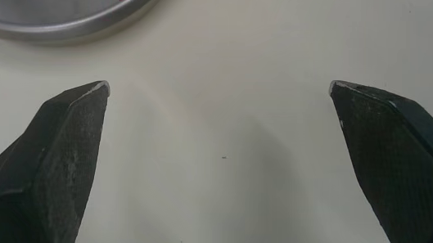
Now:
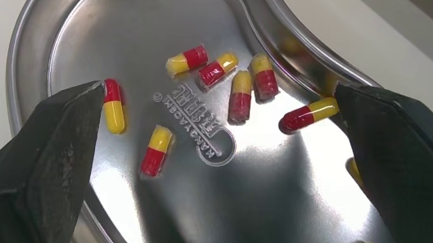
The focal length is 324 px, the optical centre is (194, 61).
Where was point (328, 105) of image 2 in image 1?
out of view
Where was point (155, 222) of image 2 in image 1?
out of view
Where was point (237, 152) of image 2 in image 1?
out of view
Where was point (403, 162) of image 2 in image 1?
on the gripper
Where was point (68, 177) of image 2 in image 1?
on the gripper
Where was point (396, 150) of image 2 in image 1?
on the gripper
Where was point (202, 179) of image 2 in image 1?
out of view
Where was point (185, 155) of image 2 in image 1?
out of view
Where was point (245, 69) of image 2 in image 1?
out of view
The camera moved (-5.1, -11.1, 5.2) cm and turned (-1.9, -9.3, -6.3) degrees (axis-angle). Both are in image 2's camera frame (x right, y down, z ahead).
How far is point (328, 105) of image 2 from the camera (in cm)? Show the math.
Same point in image 1: out of view, so can't triangulate
Estimated depth ≈ 12.6 cm
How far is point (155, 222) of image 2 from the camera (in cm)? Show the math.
Same point in image 1: out of view, so can't triangulate
Estimated depth ≈ 12.2 cm
